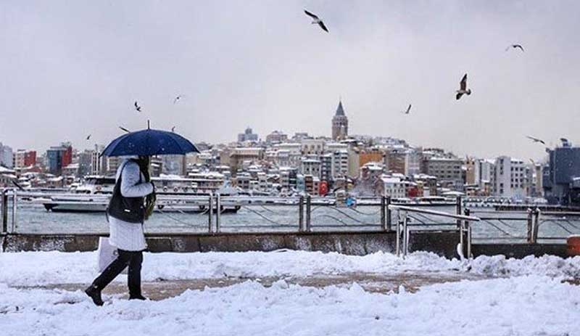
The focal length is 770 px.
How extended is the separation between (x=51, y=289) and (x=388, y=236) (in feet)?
20.9

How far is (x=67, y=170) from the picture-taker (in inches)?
2815

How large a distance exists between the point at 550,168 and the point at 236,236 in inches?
2860

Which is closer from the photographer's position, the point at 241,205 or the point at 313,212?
the point at 241,205

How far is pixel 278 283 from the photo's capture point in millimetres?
7637

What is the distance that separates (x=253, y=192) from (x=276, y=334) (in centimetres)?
5100

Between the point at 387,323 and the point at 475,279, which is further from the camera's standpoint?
the point at 475,279

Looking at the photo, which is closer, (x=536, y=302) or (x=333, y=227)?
(x=536, y=302)

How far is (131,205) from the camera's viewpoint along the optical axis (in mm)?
7191

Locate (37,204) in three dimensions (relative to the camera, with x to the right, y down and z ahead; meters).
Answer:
(-4.87, 0.70, 14.91)

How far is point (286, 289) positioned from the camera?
24.4 ft

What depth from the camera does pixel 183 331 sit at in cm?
578

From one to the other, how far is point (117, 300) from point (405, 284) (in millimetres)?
3501

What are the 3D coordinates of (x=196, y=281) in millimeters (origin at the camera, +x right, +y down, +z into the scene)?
(-1113, 1351, 9234)

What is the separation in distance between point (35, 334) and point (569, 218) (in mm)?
13968

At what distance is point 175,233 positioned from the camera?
42.0 ft

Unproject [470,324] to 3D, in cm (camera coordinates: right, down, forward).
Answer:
(141, 122, 604)

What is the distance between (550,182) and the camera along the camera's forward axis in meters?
78.6

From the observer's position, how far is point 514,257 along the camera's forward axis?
13.7 meters

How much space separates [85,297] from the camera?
24.4ft

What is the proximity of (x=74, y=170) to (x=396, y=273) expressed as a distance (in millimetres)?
63808

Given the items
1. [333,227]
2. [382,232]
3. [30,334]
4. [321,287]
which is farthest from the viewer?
[333,227]

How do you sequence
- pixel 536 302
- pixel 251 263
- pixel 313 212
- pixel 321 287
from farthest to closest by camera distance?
pixel 313 212 > pixel 251 263 > pixel 321 287 > pixel 536 302
